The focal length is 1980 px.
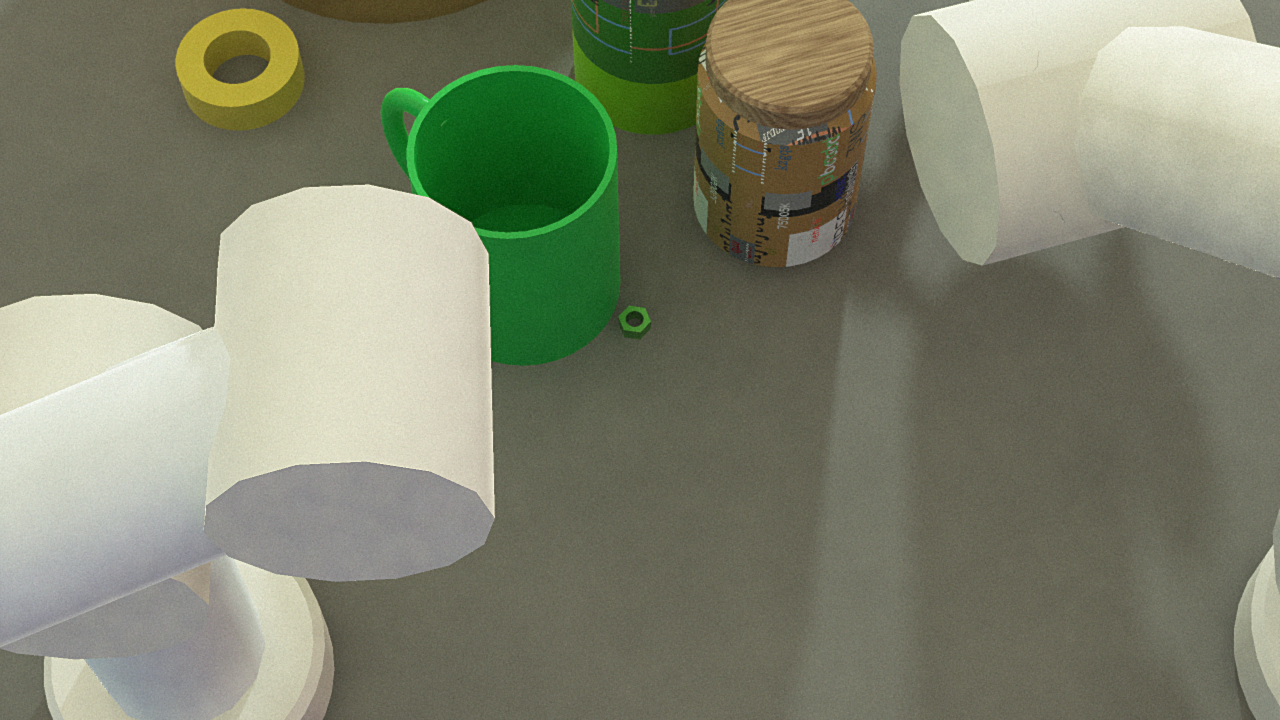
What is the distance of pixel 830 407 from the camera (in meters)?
0.873

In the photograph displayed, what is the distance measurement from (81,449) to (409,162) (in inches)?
10.58

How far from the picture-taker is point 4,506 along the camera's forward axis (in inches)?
22.45

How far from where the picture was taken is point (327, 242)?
578 mm

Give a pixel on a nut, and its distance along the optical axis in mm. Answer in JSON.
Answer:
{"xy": [634, 314], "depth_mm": 892}

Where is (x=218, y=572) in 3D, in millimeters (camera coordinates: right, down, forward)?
(-149, 75, 702)

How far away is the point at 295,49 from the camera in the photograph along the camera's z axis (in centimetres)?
94.6

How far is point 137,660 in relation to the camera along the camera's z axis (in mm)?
702

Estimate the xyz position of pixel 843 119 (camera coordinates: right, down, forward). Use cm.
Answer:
(8.4, -10.0, 82.0)

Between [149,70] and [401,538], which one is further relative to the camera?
[149,70]

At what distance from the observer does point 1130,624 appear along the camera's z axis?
0.823 metres

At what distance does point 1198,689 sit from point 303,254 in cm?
43.4

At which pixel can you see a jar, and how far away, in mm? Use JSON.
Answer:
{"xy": [782, 127], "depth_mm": 812}

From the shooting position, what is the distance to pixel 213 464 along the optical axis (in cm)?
56.6

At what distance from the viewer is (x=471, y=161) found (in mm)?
878

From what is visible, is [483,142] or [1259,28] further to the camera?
[1259,28]

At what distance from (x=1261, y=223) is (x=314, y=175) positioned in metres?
0.454

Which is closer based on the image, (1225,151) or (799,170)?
(1225,151)

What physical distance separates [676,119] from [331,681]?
1.024 ft
